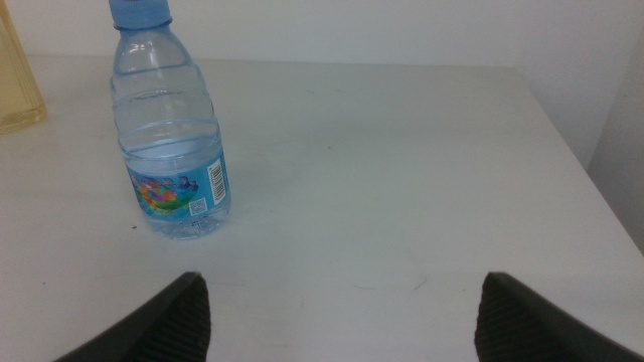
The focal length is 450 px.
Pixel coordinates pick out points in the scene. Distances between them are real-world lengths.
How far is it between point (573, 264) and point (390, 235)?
0.126 metres

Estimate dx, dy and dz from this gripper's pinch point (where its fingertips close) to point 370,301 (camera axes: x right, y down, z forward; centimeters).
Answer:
(2.5, 4.6, 17.4)

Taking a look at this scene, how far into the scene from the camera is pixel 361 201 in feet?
1.236

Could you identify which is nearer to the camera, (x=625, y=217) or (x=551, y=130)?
(x=551, y=130)

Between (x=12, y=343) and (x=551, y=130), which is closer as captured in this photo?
(x=12, y=343)

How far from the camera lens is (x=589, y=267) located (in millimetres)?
316

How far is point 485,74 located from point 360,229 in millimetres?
350

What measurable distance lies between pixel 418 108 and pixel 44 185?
0.378 meters

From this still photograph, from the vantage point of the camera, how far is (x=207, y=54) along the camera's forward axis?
63.3 centimetres

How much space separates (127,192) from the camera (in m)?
0.385

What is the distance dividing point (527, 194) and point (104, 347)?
372 millimetres

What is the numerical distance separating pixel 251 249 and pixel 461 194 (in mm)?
182

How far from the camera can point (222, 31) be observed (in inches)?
24.11

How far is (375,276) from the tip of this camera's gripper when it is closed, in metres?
0.197

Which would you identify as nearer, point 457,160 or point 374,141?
point 457,160

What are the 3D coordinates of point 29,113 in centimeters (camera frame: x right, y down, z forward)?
(-30.1, -7.0, 47.1)

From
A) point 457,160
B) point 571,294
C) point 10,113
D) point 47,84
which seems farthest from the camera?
point 47,84

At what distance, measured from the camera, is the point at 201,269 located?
12.41 inches

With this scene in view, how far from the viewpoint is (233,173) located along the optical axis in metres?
0.409

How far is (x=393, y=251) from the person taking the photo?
329 millimetres

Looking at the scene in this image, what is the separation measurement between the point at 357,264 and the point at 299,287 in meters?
0.045

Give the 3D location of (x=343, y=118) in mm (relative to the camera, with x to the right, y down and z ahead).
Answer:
(24, -68, 495)

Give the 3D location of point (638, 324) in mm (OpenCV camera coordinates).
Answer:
(192, 87, 277)

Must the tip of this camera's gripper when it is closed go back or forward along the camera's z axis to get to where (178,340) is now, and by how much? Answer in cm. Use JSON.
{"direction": "back", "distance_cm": 2.3}

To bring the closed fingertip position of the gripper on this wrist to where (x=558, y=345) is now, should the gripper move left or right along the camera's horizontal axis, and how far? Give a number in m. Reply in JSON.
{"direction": "right", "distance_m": 0.036}

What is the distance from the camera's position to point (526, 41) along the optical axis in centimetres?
59.4

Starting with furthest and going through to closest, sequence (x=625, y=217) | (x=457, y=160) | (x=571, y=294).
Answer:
(x=625, y=217), (x=457, y=160), (x=571, y=294)
